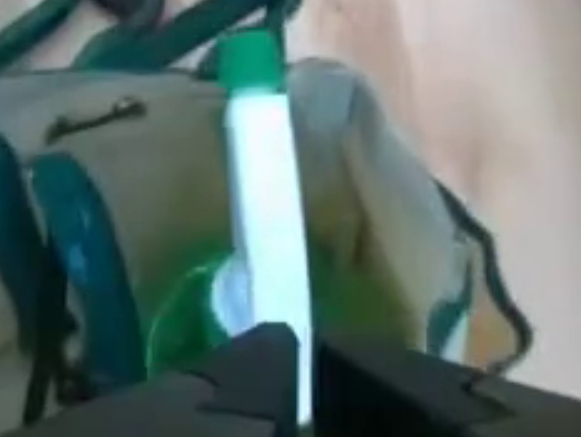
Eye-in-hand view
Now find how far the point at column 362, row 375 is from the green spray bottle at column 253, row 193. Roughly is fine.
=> Approximately 4 inches.
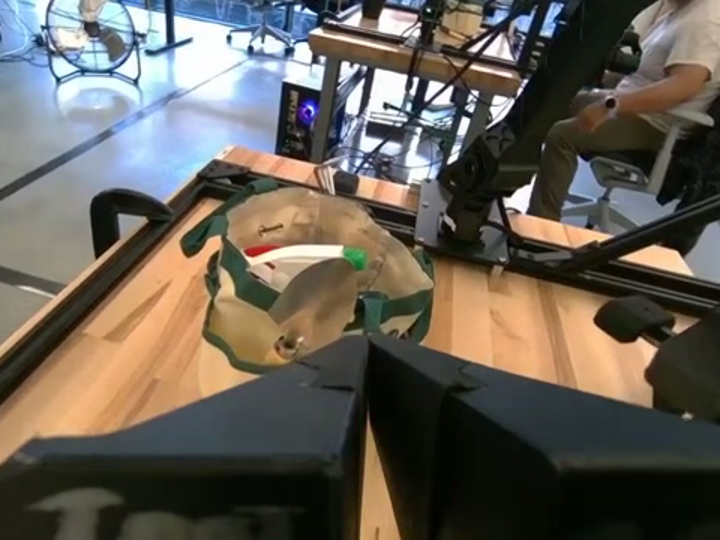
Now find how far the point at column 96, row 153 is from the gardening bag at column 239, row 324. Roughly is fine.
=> Approximately 105 inches.
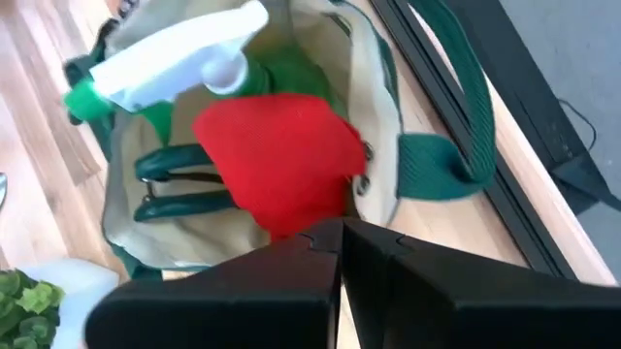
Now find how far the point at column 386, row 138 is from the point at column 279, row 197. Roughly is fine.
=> Approximately 2 inches.
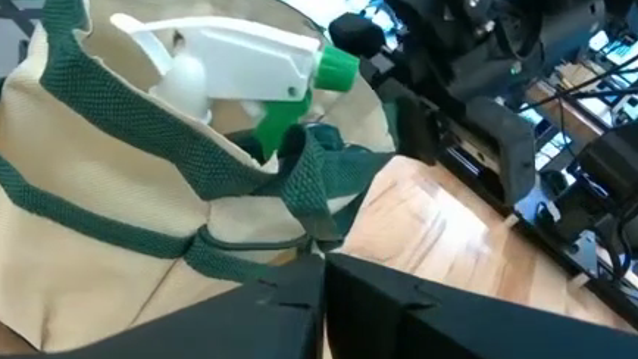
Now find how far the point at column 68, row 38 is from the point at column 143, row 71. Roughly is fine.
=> Approximately 2 inches.
